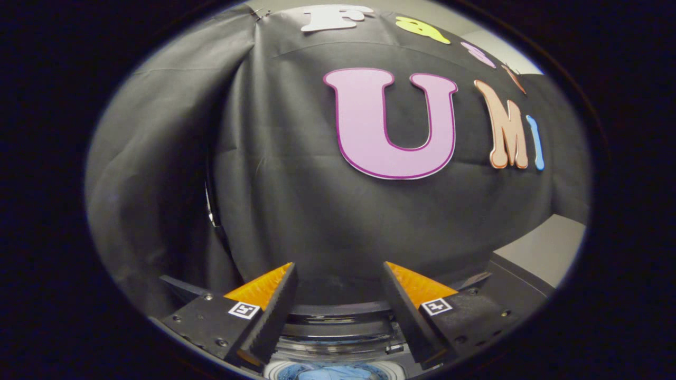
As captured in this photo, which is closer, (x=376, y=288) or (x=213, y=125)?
(x=213, y=125)

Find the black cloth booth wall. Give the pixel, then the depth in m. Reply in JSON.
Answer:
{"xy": [296, 184], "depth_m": 0.312}

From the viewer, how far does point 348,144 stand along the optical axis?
300 millimetres

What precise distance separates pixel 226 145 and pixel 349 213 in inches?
11.76

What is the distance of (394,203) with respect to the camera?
31.8cm

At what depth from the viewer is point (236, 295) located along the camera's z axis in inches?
2.97

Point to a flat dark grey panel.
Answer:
[520, 295]

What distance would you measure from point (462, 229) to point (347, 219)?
0.274 meters

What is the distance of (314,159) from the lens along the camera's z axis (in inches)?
12.02

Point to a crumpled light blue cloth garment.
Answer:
[335,373]

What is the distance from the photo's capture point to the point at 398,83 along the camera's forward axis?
270 mm

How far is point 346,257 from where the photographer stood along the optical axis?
0.339m

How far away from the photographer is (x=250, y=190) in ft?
1.007

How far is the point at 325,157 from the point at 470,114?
1.162ft

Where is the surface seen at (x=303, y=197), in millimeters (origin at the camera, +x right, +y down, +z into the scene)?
(-73, 0, 316)

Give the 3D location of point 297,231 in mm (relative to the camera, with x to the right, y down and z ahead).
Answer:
(-90, 79, 328)

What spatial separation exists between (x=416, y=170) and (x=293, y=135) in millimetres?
245

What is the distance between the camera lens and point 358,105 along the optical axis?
28.4 centimetres
